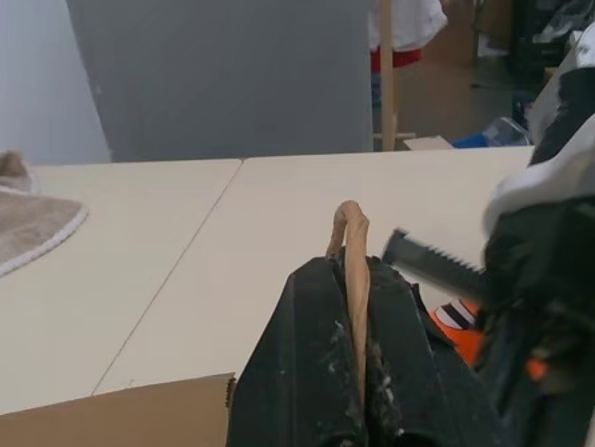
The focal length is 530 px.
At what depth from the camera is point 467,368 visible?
64mm

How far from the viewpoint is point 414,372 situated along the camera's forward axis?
0.199 feet

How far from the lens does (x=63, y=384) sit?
35.1cm

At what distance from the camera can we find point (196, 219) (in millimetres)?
538

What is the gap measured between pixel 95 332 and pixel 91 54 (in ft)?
2.202

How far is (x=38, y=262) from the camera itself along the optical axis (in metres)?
0.496

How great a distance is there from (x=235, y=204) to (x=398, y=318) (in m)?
0.498

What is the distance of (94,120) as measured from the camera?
3.120 feet

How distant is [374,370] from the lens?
0.062m

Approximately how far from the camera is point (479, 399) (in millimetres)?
61

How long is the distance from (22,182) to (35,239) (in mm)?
160

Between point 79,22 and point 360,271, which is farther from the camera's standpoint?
point 79,22

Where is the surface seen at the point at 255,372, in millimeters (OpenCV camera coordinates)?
(-5, 19, 65)

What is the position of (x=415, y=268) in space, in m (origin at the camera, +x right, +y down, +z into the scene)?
(0.044, 0.017, 0.198)

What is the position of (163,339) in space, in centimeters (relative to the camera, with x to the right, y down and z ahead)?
(-9.7, 8.5, 38.2)

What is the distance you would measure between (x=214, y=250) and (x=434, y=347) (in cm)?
42.8

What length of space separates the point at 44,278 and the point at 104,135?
0.573 meters

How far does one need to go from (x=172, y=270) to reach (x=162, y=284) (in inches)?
0.88

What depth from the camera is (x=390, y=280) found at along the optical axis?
0.252 ft
